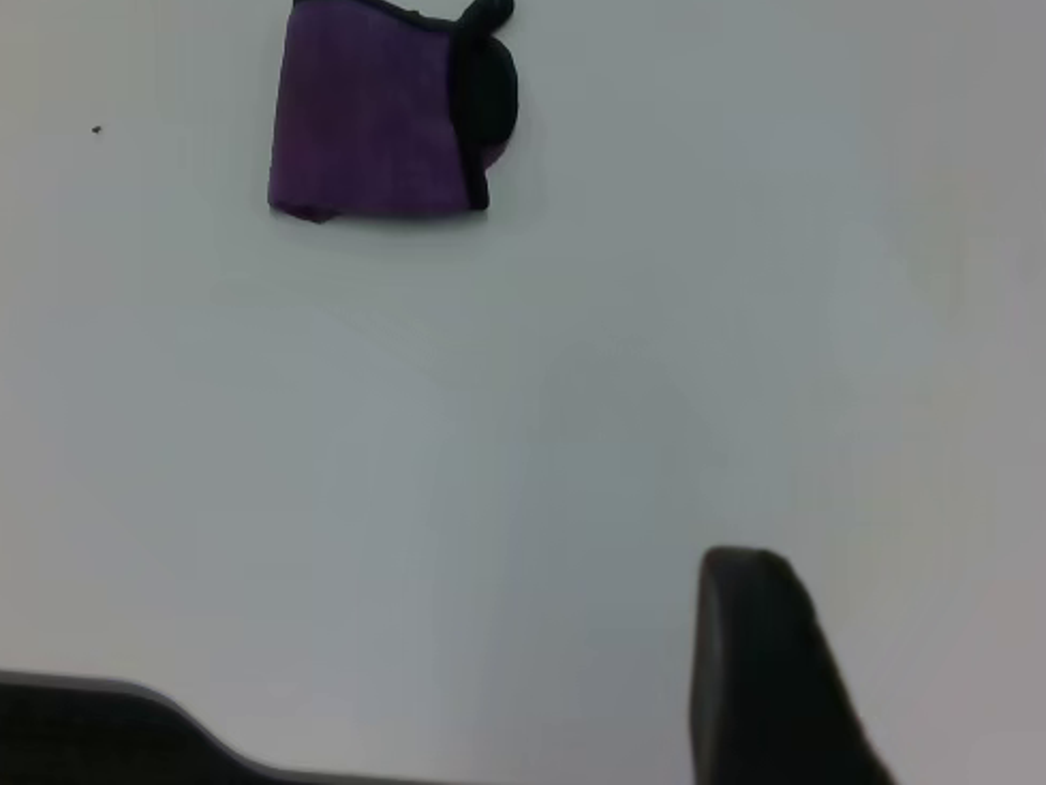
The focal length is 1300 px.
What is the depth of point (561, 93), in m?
0.614
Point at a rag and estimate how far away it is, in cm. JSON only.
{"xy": [386, 112], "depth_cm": 57.6}
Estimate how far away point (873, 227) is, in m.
0.577
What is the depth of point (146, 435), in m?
0.514
